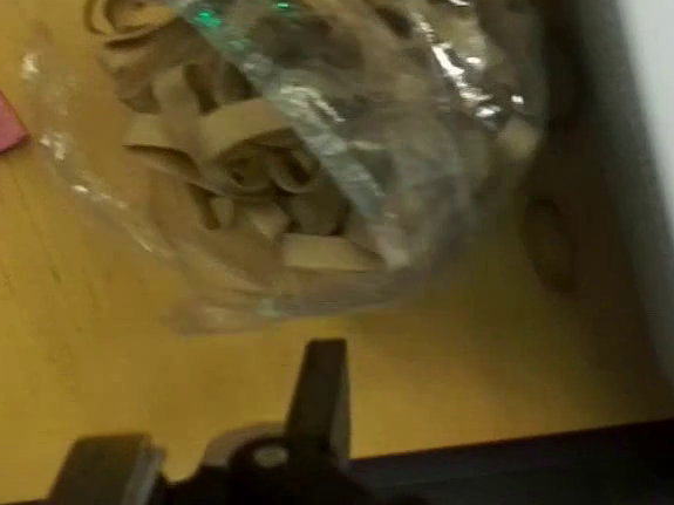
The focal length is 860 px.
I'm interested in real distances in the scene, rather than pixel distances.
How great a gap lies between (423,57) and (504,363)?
0.856 feet

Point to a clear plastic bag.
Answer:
(290, 127)

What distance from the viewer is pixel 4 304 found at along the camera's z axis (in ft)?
1.78

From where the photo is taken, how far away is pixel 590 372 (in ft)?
1.62

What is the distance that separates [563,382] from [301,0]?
1.065 feet

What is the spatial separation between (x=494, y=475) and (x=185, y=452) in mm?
201

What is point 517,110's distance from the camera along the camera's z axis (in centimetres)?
31.2

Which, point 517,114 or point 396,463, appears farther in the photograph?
point 396,463

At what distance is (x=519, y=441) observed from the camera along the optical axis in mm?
526

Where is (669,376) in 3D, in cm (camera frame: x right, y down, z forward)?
(19.0, 7.1, 47.1)

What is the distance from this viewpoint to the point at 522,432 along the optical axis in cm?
52.2

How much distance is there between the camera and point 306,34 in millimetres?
250

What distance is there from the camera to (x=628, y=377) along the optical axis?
491mm

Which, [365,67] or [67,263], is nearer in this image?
[365,67]

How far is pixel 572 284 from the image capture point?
0.47 m

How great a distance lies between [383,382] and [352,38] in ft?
0.98

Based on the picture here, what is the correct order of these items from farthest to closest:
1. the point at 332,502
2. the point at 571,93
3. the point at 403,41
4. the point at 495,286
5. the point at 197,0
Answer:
1. the point at 495,286
2. the point at 571,93
3. the point at 403,41
4. the point at 197,0
5. the point at 332,502

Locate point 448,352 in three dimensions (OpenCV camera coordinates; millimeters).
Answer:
(67, 59, 507)
